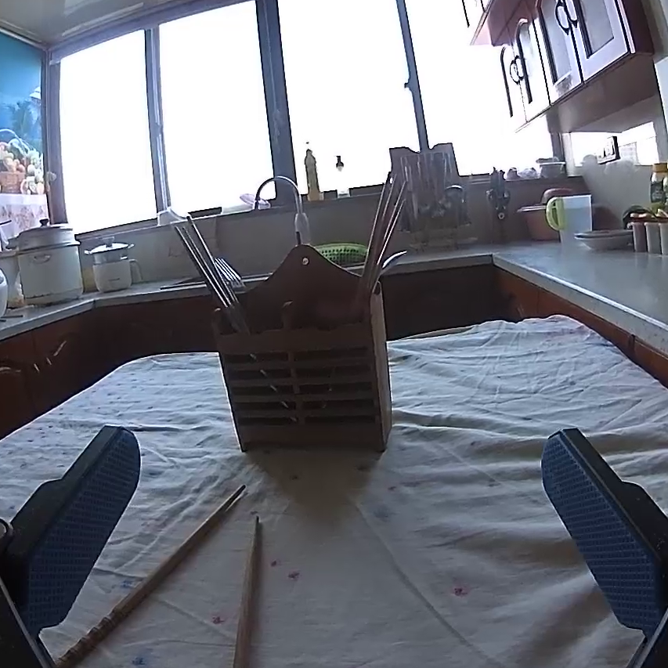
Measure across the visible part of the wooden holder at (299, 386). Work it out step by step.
Actual size ≈ 18.7 cm
Opposite edges: (293, 251), (310, 446)
Size in the image = √((310 − 293)² + (446 − 251)²) = 196 px
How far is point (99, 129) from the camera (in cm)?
223.0
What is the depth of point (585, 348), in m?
0.572
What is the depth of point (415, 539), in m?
0.271
